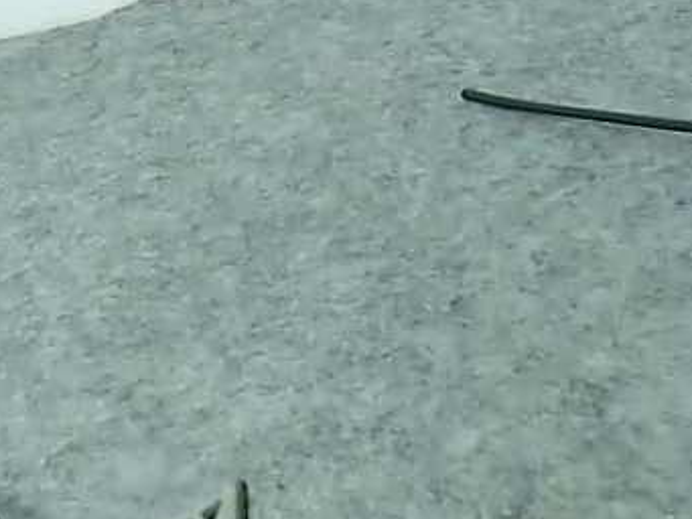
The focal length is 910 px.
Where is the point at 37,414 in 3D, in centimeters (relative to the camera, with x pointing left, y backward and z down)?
(9.4, -27.7, 4.7)

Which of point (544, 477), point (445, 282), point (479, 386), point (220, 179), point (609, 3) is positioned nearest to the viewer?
point (544, 477)

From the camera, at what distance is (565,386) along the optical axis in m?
0.252

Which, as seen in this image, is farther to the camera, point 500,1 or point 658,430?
point 500,1

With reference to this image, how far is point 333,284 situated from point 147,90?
0.151 meters

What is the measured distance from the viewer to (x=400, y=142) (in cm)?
34.2

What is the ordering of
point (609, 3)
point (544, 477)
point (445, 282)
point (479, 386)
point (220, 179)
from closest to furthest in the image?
point (544, 477) < point (479, 386) < point (445, 282) < point (220, 179) < point (609, 3)

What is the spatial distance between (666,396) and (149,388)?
0.491 ft

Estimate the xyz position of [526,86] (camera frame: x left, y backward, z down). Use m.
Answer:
(-0.068, -0.355, -0.065)

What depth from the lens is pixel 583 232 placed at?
294 mm

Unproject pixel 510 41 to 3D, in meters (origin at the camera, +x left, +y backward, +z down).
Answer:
(-0.066, -0.377, -0.087)

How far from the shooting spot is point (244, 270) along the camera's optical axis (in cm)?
30.7

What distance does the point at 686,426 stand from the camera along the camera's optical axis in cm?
23.7

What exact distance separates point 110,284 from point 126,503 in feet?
0.295

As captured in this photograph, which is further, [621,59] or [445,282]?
[621,59]

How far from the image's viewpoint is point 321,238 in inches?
12.28

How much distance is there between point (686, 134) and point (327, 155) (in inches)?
4.94

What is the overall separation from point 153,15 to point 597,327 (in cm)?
27.2

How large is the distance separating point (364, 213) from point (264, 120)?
73 mm

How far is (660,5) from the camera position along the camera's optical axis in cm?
37.7

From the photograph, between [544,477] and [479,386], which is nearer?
[544,477]

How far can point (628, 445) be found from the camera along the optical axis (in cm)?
23.5

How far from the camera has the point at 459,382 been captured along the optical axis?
0.850ft
